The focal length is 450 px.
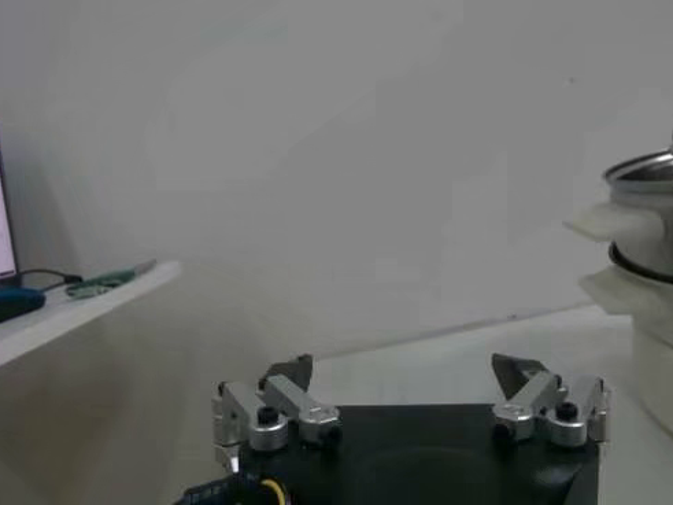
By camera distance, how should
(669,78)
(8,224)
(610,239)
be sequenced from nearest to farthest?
(610,239) → (669,78) → (8,224)

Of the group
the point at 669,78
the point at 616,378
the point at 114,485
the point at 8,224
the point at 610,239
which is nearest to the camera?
the point at 610,239

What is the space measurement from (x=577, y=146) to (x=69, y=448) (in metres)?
0.97

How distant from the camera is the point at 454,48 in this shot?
60.1 centimetres

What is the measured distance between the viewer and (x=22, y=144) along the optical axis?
2.373 ft

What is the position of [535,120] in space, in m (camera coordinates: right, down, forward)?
(0.277, -0.184, 0.604)

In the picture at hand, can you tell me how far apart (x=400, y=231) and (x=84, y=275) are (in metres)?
0.50

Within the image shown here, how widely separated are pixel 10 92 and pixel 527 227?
78.6cm

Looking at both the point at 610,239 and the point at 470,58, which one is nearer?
the point at 610,239

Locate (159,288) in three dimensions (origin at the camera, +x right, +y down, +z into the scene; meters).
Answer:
(-0.277, 0.058, 0.740)

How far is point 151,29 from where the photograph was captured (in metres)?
0.66

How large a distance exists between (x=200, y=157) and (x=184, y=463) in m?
0.53

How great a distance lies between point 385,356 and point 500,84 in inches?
16.37

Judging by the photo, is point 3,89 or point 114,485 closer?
point 3,89

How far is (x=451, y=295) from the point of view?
67.5 centimetres

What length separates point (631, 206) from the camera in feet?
1.04

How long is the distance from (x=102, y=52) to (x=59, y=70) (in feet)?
0.23

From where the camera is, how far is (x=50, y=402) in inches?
32.23

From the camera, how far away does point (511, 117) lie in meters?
0.61

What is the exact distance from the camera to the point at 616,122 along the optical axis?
58.7 centimetres

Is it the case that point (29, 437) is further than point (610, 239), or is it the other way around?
point (29, 437)

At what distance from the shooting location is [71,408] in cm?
81.5

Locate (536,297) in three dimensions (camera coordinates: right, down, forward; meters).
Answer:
(0.304, 0.067, 0.655)
